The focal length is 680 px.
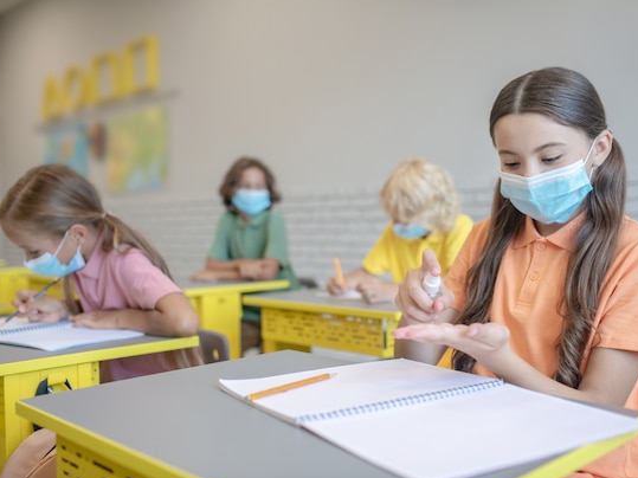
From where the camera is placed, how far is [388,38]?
4.01 metres

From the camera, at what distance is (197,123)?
5.45 metres

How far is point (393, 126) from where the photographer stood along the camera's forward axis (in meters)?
3.99

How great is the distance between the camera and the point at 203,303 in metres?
2.75

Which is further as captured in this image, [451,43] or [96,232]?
[451,43]

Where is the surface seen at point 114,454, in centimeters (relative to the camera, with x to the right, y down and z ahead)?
(-24, 25, 78)

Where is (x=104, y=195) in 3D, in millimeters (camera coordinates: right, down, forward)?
(-2075, -419, 6587)

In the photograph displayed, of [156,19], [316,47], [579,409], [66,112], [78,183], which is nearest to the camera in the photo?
[579,409]

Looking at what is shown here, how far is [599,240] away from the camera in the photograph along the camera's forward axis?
112 centimetres

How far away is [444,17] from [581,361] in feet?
9.78

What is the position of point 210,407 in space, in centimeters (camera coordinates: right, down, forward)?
(-15, 23, 94)

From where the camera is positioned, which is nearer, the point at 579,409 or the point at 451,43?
the point at 579,409

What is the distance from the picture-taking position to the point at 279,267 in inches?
131

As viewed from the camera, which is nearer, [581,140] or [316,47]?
[581,140]

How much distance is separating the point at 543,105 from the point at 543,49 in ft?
7.82

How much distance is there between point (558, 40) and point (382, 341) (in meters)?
1.91

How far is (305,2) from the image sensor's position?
456 centimetres

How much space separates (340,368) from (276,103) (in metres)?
3.87

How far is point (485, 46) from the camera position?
3.50m

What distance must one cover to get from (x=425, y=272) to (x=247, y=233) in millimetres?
2461

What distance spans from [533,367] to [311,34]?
3768 millimetres

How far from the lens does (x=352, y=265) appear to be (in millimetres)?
4215

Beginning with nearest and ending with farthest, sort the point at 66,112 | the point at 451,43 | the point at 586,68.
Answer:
the point at 586,68 < the point at 451,43 < the point at 66,112
